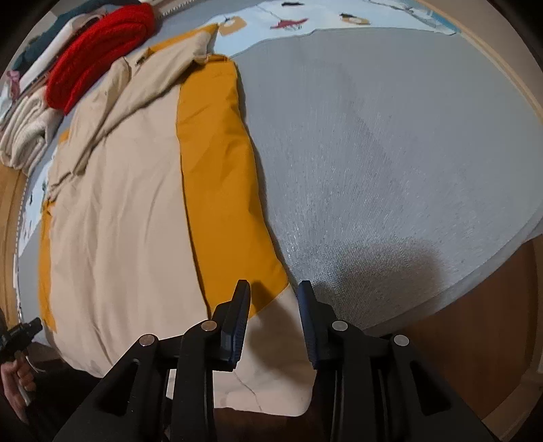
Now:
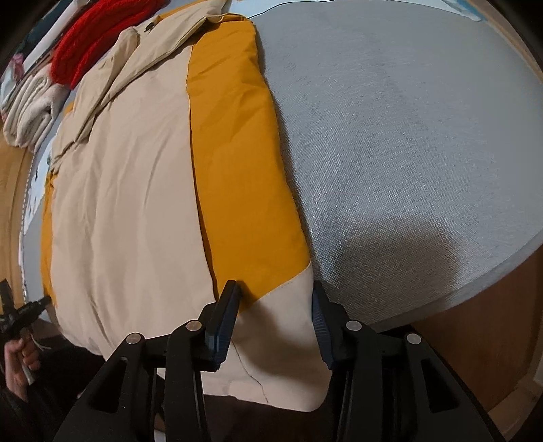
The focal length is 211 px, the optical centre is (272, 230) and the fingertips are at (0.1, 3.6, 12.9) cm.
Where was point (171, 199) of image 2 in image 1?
[168, 238]
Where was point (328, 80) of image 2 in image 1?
[301, 124]
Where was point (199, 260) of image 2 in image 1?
[194, 288]
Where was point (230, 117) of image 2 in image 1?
[216, 165]
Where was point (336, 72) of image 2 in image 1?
[308, 116]
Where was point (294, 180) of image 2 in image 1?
[270, 219]
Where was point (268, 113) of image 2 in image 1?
[249, 162]
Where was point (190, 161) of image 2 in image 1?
[183, 205]
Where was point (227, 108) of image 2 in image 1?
[214, 157]
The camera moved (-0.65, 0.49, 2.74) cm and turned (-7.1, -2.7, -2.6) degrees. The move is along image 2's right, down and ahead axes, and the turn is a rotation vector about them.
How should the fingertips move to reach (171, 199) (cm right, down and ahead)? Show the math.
Same point in image 1: (168, 238)
Lens distortion: small
Without the rotation = (168, 238) rotated by (7.1, 2.7, 2.6) degrees = (180, 207)
Disparity in x = 180 - 171 = 9 px, too small to triangulate
Depth by eye ≈ 15.0 cm
Right of the camera ≈ -7.9 cm
Down from the camera ≈ -2.4 cm
From the fingertips = (right, down, depth) - fingertips = (-7.9, -2.4, 15.0) - (0.1, 3.6, 12.9) = (-8.0, -6.0, 2.1) cm
Between the fingers? no
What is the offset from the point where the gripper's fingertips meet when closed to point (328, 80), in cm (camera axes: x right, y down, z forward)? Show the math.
Same point in image 1: (301, 124)
Lens distortion: too large to triangulate
Depth by eye ≈ 13.8 cm
Right of the camera ≈ 4.7 cm
Down from the camera ≈ -12.5 cm
From the fingertips = (right, down, depth) - fingertips = (4.7, -12.5, 13.8) - (0.1, 3.6, 12.9) = (4.6, -16.1, 0.9) cm
Between the fingers? no
